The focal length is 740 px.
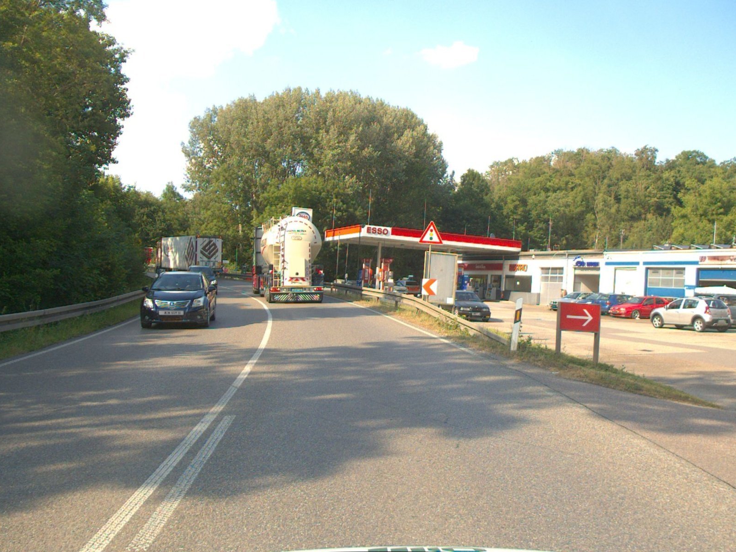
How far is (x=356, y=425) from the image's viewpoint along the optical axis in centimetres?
749

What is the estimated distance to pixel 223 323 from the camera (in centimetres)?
2181

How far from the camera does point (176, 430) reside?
721 cm

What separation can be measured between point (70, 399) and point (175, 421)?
7.38 ft

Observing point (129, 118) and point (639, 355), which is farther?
point (129, 118)

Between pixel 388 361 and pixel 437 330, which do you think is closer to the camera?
pixel 388 361

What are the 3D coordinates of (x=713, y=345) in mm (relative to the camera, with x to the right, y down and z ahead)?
(12428, 2386, 26390)

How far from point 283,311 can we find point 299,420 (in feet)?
65.0

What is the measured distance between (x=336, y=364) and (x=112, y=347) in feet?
18.0

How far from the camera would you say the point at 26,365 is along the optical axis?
12.5m

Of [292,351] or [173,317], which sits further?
[173,317]

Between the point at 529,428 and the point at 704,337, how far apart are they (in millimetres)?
26008

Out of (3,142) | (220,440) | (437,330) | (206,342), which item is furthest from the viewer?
(3,142)

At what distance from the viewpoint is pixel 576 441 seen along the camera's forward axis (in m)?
6.89

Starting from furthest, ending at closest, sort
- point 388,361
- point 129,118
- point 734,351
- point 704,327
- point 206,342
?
point 129,118
point 704,327
point 734,351
point 206,342
point 388,361

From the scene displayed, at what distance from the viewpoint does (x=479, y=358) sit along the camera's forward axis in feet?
43.6

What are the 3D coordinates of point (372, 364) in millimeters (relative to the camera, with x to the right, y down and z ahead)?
(83, 1410, 12444)

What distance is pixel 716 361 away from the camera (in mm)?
21229

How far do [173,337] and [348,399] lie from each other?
9339 mm

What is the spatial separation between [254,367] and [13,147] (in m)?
14.2

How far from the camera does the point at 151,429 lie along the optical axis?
7.32 meters

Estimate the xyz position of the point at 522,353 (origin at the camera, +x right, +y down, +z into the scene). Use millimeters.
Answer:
(2911, 1402, 13920)

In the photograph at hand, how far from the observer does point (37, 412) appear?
8.27 metres
